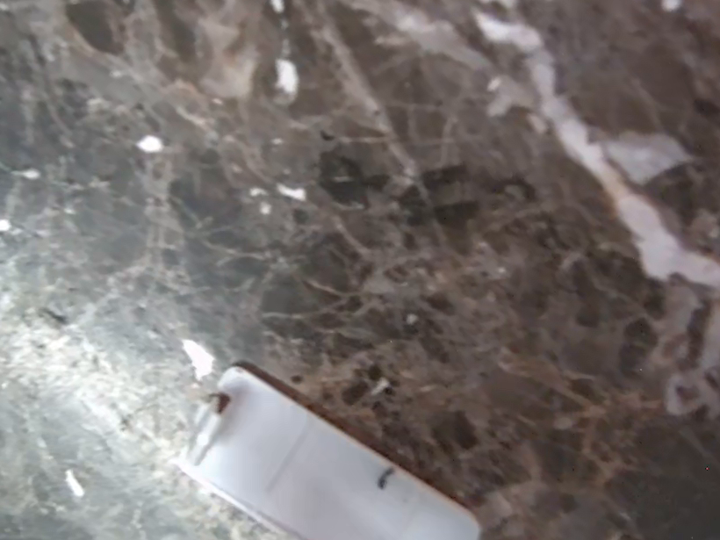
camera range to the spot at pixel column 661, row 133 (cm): 11
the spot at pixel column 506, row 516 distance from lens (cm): 12
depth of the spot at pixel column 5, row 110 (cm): 11
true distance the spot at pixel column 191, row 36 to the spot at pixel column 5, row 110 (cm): 4
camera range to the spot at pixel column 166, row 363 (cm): 12
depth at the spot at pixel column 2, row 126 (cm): 11
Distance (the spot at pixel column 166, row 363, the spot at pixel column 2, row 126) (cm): 6
